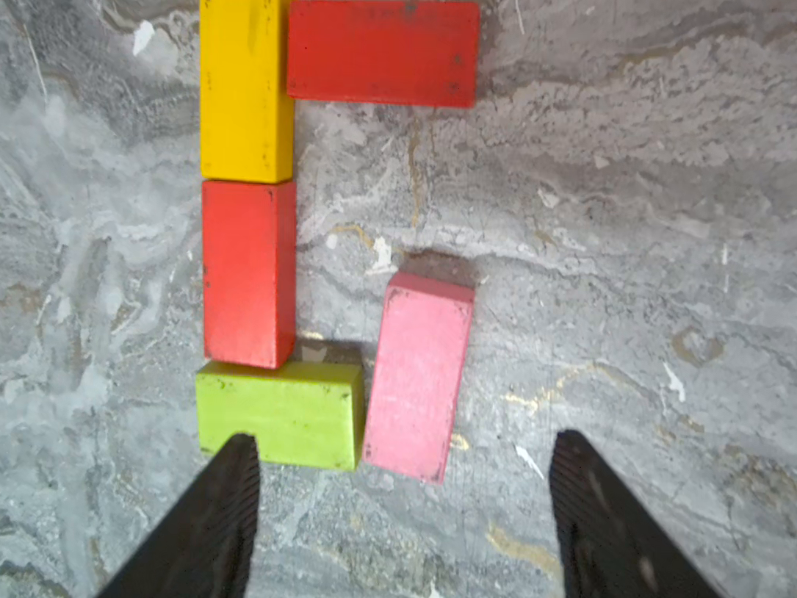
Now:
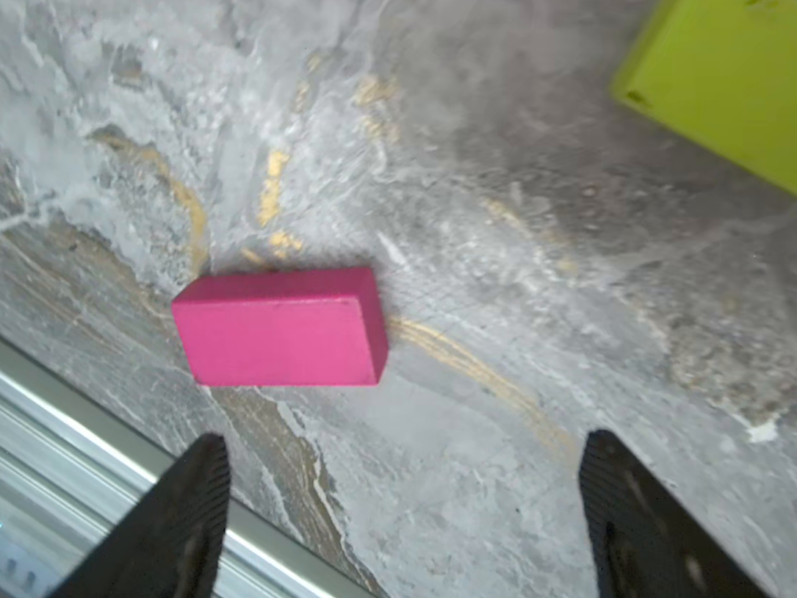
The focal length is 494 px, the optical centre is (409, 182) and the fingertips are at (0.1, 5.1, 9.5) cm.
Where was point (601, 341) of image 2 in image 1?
[311, 579]
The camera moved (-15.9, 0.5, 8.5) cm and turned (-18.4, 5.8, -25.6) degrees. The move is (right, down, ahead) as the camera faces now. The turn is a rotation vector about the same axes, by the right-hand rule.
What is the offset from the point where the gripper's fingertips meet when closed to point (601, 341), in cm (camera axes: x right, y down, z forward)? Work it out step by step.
In image 1: (311, 579)
Lens distortion: small
With the camera's turn undone = (311, 579) rotated by (18.4, -5.8, 25.6) degrees = (167, 302)
Parallax in x = 167 − 601 = -434 px
Pixels from centre = 167 − 409 = -242 px
Depth = (focal length × move right − pixels from centre × move ahead) ÷ parallax = (494 × (-15.9) − (-242) × 8.5) ÷ (-434) = (-7854.6 − (-2057)) ÷ (-434) = -5797.6 ÷ (-434) = 13.4 cm
Right of the camera ≈ 5.2 cm
Down from the camera ≈ 4.0 cm
Offset = (right, down, depth) − fingertips = (5.2, 4.0, 13.4) − (0.1, 5.1, 9.5) = (5.1, -1.1, 3.9) cm
If I closed now, would that point be between the fingertips? no
